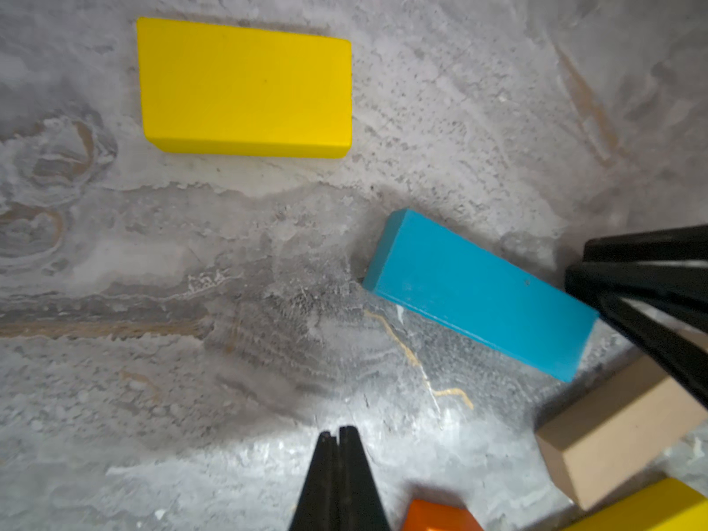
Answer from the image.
**Question:** Find the distance between the teal rectangular block seen at x=481, y=304 and point x=521, y=280.
**Answer:** 0.7 in.

**Question:** Please report the distance between the lens and the teal rectangular block seen at x=481, y=304.
a. 4.1 in
b. 14.7 in
c. 27.7 in
d. 7.7 in
**Answer:** a. 4.1 in

**Question:** What's the z-distance of point x=117, y=267 from the camera?
a. 1.8 in
b. 3.6 in
c. 0.9 in
**Answer:** b. 3.6 in

**Question:** I'd like the distance from the camera to point x=521, y=280.
a. 4.2 in
b. 9.9 in
c. 2.8 in
d. 6.5 in
**Answer:** a. 4.2 in

**Question:** At what distance from the camera does point x=391, y=262 appear?
a. 1.8 in
b. 8.2 in
c. 3.8 in
d. 0.8 in
**Answer:** c. 3.8 in

**Question:** dist point x=355, y=266 to point x=2, y=452?
a. 7.9 in
b. 3.2 in
c. 2.1 in
d. 5.0 in
**Answer:** d. 5.0 in

**Question:** Looking at this photo, what's the depth of point x=2, y=452?
a. 7.2 in
b. 3.4 in
**Answer:** b. 3.4 in

